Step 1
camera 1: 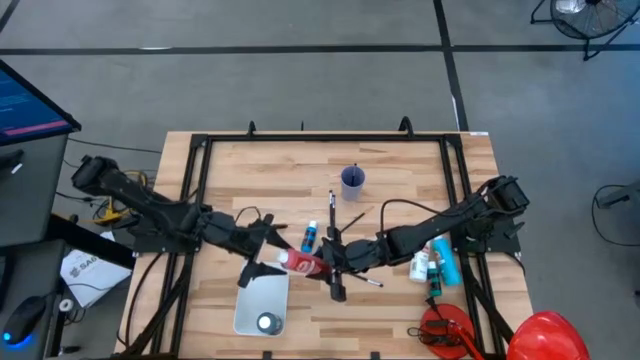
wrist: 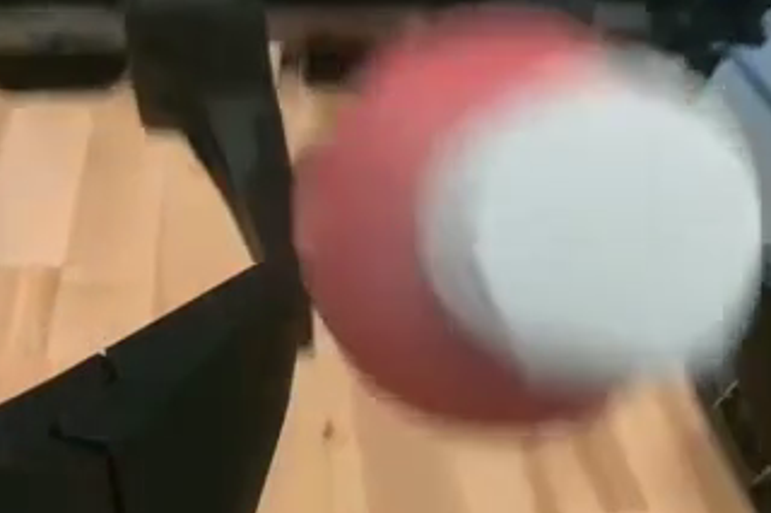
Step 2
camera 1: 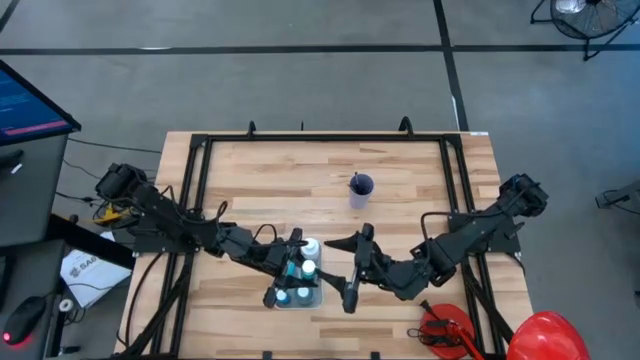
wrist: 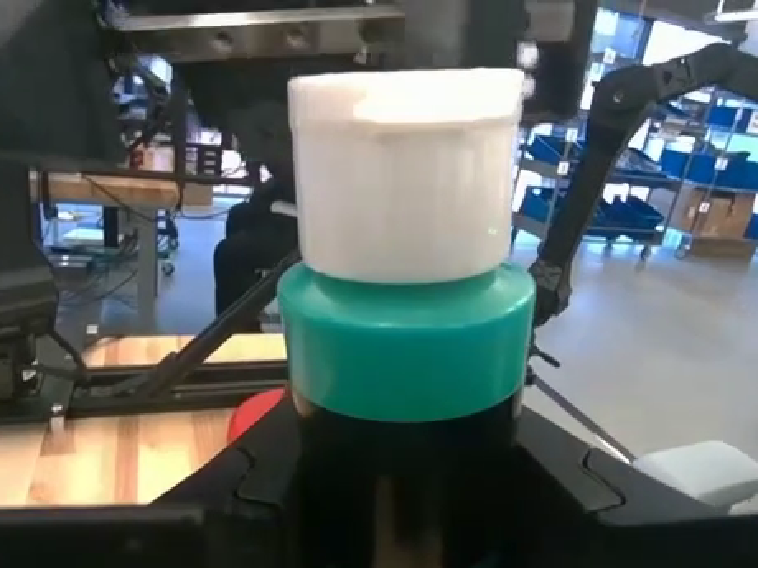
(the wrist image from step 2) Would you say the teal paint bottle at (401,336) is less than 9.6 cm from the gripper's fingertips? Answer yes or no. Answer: yes
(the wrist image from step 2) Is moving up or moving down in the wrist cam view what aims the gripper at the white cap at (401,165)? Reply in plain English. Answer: Up, as the camera sees it.
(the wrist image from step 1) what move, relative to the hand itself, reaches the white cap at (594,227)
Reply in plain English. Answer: The white cap at (594,227) is 0 cm to the right, 3 cm up and 4 cm back.
